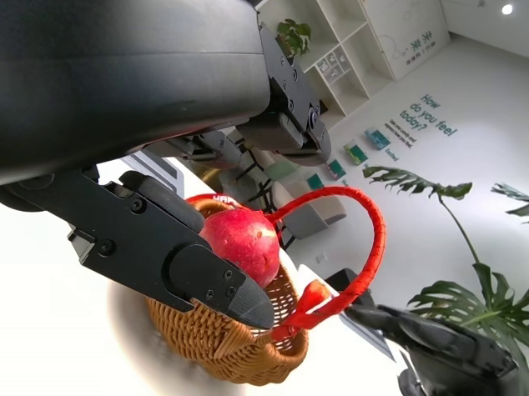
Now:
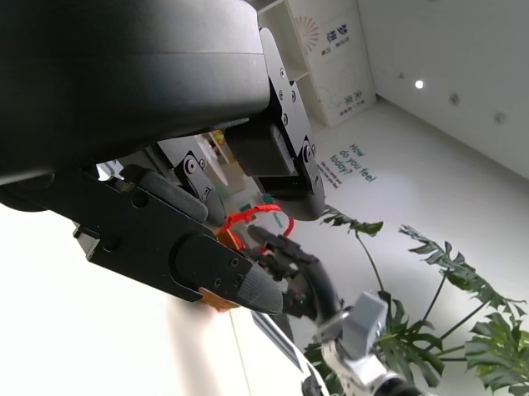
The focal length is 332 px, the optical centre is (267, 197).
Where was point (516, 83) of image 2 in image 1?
out of view
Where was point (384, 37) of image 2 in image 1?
out of view
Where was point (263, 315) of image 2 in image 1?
hidden
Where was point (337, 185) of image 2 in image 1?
[410, 144]
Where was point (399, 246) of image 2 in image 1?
[493, 208]
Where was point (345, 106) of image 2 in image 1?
[412, 52]
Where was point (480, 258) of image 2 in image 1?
out of view
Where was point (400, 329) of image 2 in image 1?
[504, 306]
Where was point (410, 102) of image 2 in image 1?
[494, 33]
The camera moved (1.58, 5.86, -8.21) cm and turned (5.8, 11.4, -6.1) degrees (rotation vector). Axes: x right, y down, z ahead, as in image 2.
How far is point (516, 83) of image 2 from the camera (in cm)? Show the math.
In image 1: out of view, so can't triangulate
Depth by eye ~ 225.5 cm
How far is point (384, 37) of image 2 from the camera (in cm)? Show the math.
In image 1: out of view, so can't triangulate
Depth by eye ~ 336.3 cm
